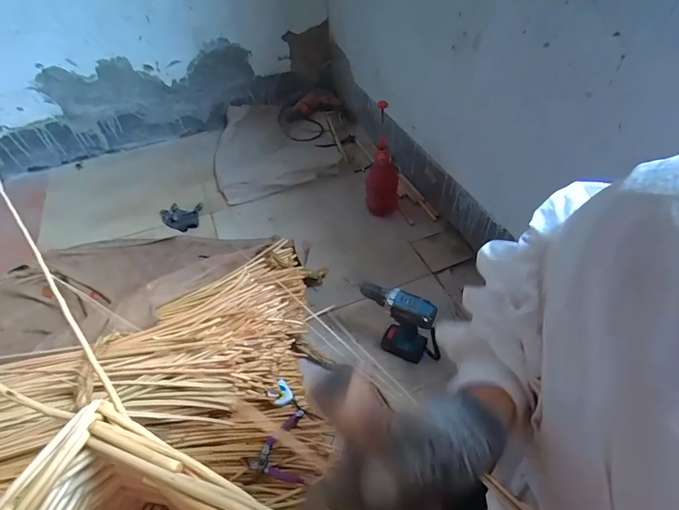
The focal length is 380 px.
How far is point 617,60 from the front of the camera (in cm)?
65.7

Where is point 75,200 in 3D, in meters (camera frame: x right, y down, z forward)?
(-1.077, -0.222, 1.550)

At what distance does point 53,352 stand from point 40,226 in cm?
89.5

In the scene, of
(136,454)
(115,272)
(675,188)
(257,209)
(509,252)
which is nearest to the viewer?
(675,188)

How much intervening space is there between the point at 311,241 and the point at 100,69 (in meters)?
1.166

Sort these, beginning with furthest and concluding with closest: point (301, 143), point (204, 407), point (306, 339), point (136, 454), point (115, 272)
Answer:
point (301, 143), point (115, 272), point (306, 339), point (204, 407), point (136, 454)

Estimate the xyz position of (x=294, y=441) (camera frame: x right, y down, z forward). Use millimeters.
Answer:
(-98, 406, 830)

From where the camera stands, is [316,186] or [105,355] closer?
[105,355]

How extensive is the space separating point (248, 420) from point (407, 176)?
1.023m

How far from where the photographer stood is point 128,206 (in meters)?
1.605

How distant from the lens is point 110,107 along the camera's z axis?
1729 mm

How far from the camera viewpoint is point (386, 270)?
1429 mm

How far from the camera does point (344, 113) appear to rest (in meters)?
1.950

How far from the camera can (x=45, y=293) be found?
48.32 inches

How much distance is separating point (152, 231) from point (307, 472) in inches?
41.30

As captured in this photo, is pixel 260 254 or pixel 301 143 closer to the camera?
pixel 260 254

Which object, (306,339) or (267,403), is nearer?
(267,403)

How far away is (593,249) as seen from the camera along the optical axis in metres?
0.218

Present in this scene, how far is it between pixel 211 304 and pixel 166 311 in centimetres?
17.3

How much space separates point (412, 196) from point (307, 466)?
1.009m

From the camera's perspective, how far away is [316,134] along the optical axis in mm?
1838

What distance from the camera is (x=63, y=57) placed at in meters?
1.538

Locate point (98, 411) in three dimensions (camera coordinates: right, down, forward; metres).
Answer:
(-0.154, 0.100, 0.243)
